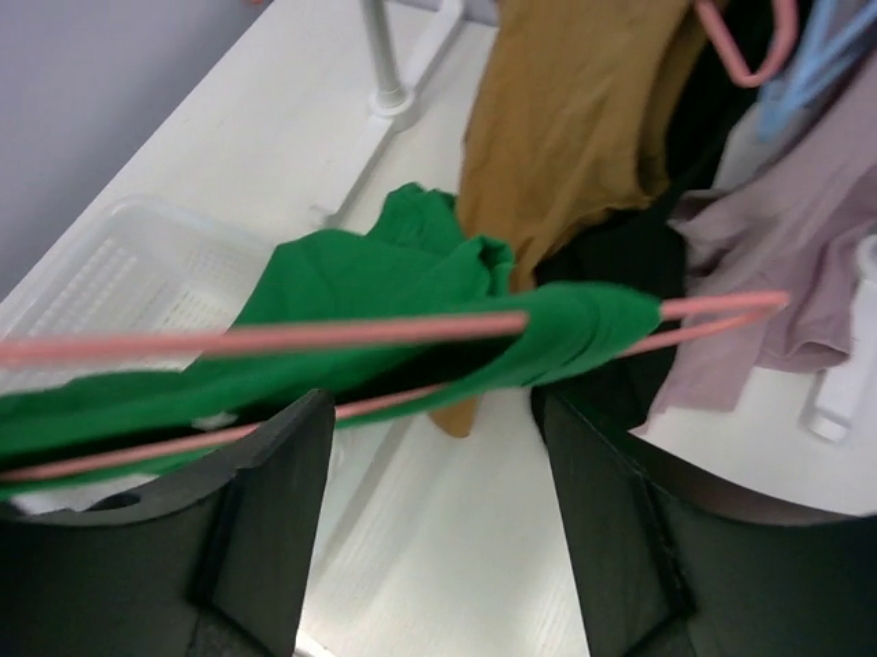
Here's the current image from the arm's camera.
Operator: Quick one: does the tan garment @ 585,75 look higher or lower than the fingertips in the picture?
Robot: higher
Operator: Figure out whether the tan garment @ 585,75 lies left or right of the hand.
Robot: right
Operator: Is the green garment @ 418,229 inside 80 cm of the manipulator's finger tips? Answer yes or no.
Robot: yes
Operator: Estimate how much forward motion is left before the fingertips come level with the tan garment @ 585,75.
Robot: about 272 mm
